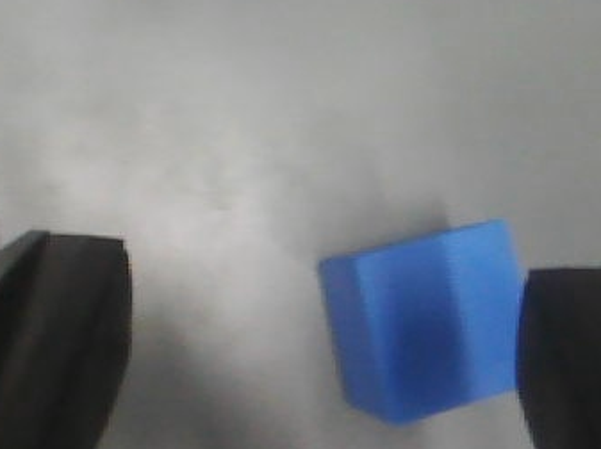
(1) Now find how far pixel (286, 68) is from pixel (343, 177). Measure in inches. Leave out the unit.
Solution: 1.3
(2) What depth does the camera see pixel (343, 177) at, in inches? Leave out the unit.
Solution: 9.1
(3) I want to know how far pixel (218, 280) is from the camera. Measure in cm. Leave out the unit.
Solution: 22.2
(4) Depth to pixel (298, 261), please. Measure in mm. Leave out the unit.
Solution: 228
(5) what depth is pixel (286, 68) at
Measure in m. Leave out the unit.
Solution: 0.229
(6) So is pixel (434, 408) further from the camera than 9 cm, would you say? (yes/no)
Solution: Yes.
